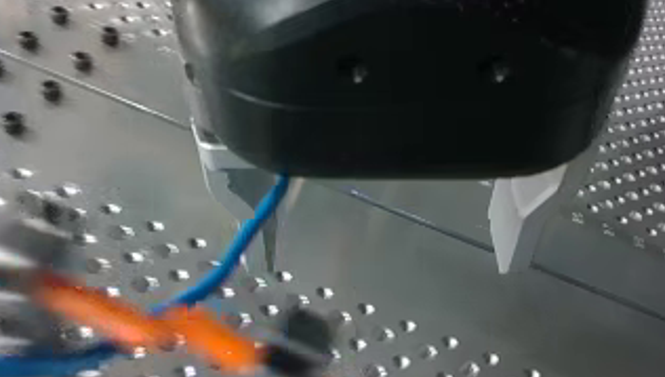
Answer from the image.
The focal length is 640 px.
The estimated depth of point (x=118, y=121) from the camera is 320mm.
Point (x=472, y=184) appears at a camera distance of 371mm.
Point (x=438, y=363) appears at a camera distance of 272mm.
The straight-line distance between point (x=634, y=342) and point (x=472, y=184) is 119mm.
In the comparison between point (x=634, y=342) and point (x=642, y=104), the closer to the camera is point (x=634, y=342).
